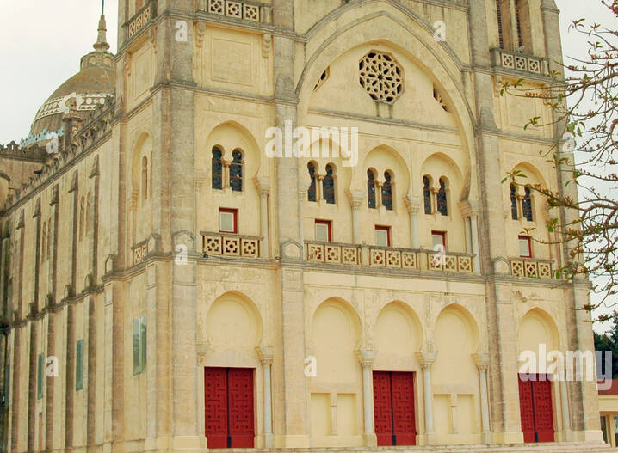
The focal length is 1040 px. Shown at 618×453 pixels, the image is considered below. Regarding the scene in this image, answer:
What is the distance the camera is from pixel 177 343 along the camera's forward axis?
93.4ft

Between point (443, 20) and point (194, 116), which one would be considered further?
point (443, 20)

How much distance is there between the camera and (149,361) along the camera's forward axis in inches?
1134

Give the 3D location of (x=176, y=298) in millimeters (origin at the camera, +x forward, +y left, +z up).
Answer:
(28630, 3642, -1975)

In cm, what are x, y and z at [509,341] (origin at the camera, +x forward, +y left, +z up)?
(3395, -652, -374)

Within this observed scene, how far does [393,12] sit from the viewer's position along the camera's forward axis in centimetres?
3516

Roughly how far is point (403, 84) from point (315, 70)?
145 inches

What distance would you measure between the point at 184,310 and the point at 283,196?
4.79 meters

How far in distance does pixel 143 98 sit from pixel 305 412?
10651 millimetres

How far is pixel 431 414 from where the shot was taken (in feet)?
107

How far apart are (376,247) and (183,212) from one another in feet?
21.4

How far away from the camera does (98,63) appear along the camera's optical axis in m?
60.0

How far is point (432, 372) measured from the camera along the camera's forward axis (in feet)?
109

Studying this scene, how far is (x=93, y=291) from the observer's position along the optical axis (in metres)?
34.2

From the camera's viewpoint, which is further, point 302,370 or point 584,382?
point 584,382

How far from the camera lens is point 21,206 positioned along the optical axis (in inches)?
1784

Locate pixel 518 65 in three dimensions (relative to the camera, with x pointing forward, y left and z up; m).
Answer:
(37.18, -7.53, 5.78)

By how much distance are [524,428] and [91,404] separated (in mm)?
14023

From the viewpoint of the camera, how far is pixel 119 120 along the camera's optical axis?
32.8m

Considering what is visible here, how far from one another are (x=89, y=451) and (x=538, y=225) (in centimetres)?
1696
